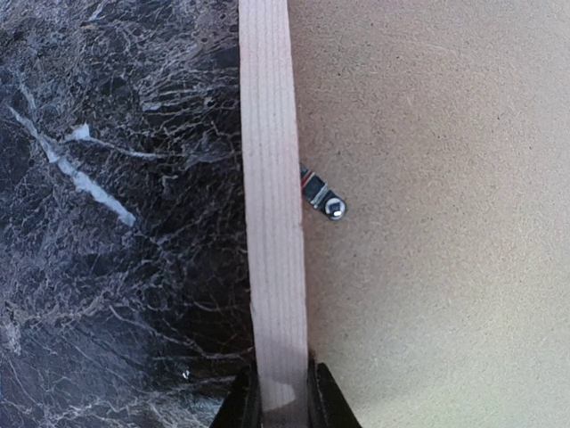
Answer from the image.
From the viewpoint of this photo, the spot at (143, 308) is 10.1 cm away.
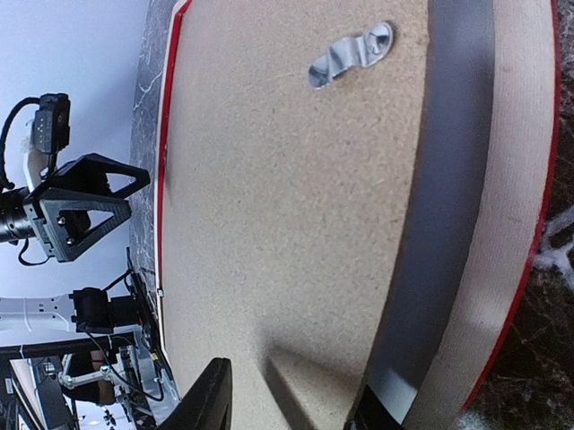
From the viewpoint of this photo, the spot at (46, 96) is 20.6 cm away.
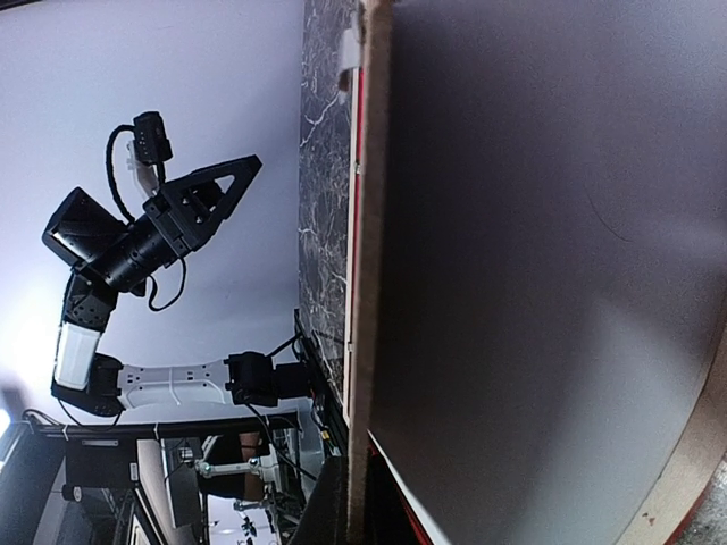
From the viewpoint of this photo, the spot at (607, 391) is 12.3 cm away.
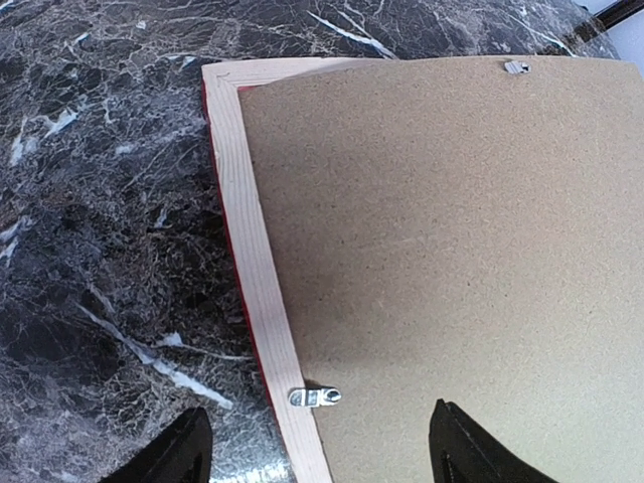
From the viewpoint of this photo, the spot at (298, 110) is 20.5 cm away.
